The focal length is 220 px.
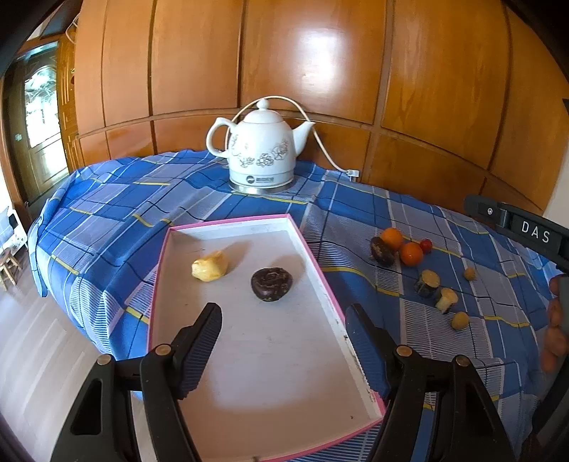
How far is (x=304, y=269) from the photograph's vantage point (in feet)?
0.93

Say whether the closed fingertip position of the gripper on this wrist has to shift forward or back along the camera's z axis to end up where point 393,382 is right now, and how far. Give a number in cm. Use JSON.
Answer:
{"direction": "back", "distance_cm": 7.2}

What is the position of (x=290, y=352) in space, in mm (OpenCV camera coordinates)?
(8, 102, 198)

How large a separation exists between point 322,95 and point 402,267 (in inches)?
17.91

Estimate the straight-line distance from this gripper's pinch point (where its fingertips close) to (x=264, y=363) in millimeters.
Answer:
95

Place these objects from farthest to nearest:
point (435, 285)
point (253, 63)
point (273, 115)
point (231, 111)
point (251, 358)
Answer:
point (231, 111)
point (253, 63)
point (273, 115)
point (435, 285)
point (251, 358)

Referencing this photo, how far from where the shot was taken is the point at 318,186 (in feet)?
1.62

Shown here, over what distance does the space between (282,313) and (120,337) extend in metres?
0.20

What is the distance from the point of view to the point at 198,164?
1.897ft

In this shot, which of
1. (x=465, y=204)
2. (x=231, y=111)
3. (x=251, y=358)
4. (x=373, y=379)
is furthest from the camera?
(x=231, y=111)

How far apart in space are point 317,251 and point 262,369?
0.591 ft

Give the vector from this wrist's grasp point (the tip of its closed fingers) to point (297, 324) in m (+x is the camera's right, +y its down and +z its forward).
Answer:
(0.016, 0.047, 0.091)

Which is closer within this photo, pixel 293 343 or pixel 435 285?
pixel 293 343

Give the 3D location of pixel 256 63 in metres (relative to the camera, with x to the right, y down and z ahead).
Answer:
(-0.072, -0.502, 0.432)

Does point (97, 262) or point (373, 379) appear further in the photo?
point (97, 262)

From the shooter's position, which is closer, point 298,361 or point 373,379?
point 373,379

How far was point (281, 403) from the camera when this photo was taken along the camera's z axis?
157 mm

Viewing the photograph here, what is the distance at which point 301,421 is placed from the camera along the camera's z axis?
0.14 meters

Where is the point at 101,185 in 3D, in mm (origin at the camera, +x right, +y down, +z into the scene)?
(-582, -202, 503)

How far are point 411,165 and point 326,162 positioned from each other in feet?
0.80

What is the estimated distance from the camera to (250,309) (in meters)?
0.23

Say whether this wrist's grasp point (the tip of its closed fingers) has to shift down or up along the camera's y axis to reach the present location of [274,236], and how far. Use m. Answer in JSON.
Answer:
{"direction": "up", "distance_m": 0.052}

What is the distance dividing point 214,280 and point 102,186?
589 millimetres

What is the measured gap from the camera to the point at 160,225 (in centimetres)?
31.5

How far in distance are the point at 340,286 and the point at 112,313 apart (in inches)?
11.17

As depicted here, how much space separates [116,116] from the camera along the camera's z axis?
0.61 meters

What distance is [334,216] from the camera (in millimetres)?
388
